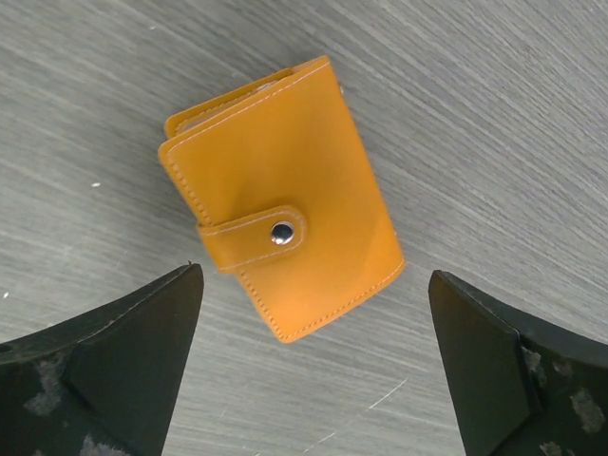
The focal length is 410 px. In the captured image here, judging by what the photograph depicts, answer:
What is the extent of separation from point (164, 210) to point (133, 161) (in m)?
0.024

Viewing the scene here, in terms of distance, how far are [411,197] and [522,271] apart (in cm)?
9.8

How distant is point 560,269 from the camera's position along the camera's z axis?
25.9 cm

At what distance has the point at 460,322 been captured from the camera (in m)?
0.113

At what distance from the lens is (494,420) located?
91 mm

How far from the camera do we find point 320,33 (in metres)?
0.175

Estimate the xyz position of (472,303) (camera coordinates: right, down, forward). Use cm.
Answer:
(4.3, 1.9, 10.4)

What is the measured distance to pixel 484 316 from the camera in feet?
0.314

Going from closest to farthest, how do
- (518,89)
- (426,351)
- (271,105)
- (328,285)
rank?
1. (271,105)
2. (328,285)
3. (518,89)
4. (426,351)

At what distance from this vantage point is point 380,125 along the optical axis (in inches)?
7.67

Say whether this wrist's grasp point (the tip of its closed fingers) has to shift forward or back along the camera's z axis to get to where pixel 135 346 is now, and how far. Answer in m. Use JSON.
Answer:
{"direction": "back", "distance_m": 0.051}

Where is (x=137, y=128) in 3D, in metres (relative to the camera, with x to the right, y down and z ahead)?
(-0.066, -0.040, 0.166)

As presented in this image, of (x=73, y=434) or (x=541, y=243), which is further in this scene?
(x=541, y=243)

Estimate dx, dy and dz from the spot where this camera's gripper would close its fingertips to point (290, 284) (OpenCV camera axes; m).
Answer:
(-0.009, 0.008, 0.033)

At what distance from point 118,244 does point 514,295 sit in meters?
0.228

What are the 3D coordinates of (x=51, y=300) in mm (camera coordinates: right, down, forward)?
(-106, 30, 175)

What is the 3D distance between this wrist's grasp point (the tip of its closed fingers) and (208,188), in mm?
53

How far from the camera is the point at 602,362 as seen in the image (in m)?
0.061

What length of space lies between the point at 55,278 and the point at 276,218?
9.5 centimetres

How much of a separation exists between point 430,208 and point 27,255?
18.6 cm

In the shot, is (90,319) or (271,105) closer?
(90,319)

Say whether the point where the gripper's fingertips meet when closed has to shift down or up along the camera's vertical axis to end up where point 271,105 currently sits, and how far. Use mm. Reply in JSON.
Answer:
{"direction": "up", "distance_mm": 65}

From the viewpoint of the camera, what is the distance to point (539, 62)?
21.0cm

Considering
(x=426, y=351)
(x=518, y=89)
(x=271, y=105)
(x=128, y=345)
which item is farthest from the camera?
(x=426, y=351)

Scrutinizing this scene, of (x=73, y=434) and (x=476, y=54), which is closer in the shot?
(x=73, y=434)

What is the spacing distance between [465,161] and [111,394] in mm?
192

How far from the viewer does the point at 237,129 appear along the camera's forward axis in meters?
0.158
